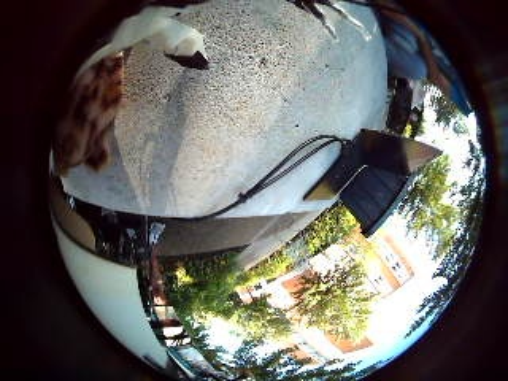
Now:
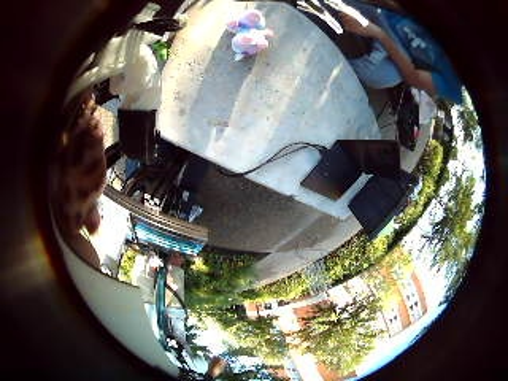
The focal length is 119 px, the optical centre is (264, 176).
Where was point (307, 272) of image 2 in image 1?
[287, 249]
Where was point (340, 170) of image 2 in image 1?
[349, 167]
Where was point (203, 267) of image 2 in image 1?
[188, 279]
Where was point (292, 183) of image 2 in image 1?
[295, 198]
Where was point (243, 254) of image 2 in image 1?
[223, 252]
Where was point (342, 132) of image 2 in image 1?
[365, 116]
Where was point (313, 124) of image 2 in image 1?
[347, 99]
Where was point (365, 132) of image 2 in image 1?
[377, 117]
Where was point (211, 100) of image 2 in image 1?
out of view
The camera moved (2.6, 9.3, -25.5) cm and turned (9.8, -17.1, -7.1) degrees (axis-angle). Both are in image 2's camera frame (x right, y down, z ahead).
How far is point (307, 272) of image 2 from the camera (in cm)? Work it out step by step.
Same point in image 1: (287, 249)
Lens distortion: too large to triangulate
Estimated depth: about 358.0 cm
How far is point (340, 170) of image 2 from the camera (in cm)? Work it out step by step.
Same point in image 1: (349, 167)
Lens distortion: too large to triangulate
Estimated depth: about 51.3 cm
